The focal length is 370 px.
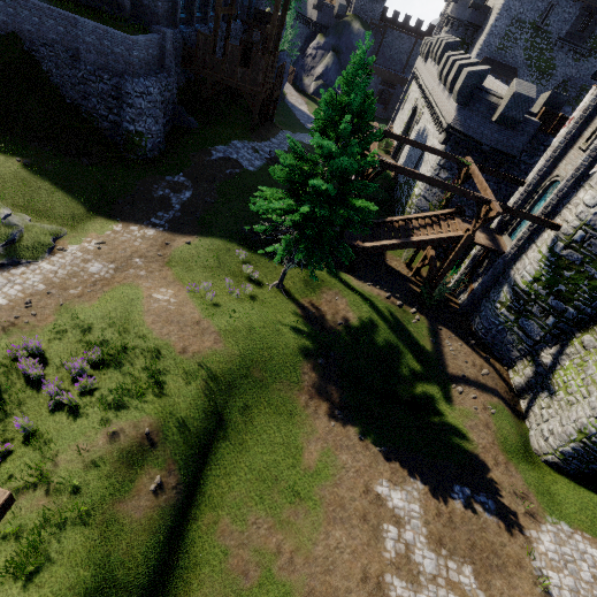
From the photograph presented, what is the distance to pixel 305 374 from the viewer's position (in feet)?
53.3

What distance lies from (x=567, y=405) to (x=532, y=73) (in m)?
51.1

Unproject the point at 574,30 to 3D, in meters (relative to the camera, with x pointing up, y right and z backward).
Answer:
(32.29, 33.31, -48.29)

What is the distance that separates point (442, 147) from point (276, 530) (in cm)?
2707

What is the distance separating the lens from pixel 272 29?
25560mm

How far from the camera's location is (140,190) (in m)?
22.3

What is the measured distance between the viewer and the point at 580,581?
12.5m

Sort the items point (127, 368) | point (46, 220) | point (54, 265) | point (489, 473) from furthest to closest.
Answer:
point (46, 220)
point (54, 265)
point (489, 473)
point (127, 368)

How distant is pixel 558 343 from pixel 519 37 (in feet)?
157

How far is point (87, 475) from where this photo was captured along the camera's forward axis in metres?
9.93

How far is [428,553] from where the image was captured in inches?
480

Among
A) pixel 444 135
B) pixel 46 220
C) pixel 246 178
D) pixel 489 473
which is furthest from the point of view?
pixel 444 135

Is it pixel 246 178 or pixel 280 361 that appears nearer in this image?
pixel 280 361

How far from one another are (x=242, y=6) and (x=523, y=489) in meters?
46.7

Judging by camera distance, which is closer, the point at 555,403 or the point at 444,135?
the point at 555,403

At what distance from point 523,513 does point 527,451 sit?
11.3ft

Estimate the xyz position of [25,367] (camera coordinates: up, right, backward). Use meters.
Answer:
(-2.42, -9.48, -12.21)

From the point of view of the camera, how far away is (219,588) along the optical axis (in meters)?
9.98

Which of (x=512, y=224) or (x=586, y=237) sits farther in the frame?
(x=512, y=224)

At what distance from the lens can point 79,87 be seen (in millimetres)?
22941

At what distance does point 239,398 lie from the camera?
47.4 feet

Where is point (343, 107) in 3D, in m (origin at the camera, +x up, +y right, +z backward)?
(7.17, 1.65, -14.47)

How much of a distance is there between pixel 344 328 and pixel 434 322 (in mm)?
6115
